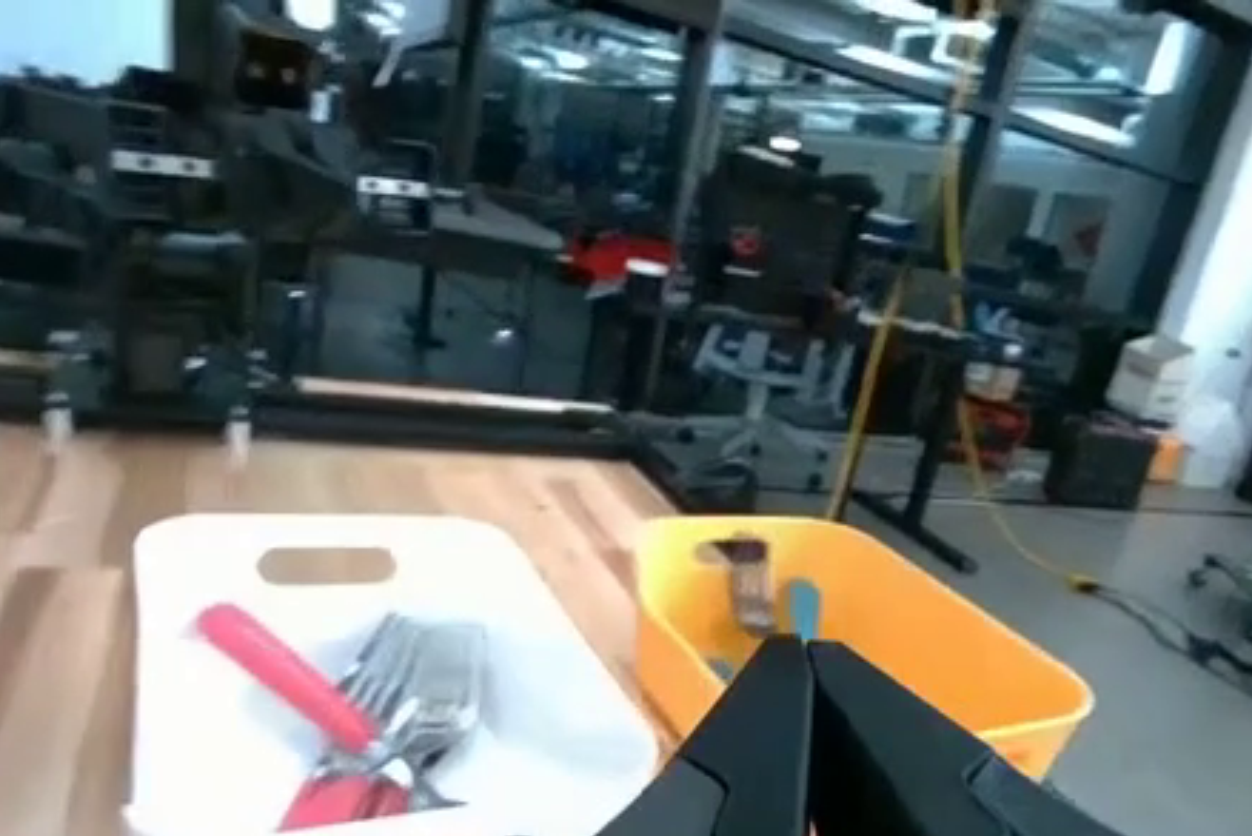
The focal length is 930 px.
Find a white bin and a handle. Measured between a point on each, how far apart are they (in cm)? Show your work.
White bin: pixel (548, 768), depth ≈ 34.8 cm
Handle: pixel (232, 629), depth ≈ 36.0 cm
Offset in the image plane ≈ 13.7 cm
Depth offset = 36.0 − 34.8 = 1.2 cm
Total distance = √(offset in the image plane² + depth offset²) = √(13.7² + 1.2²) = 13.8 cm
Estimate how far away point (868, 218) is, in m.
2.65
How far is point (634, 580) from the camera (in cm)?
59.3
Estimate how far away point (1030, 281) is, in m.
5.20
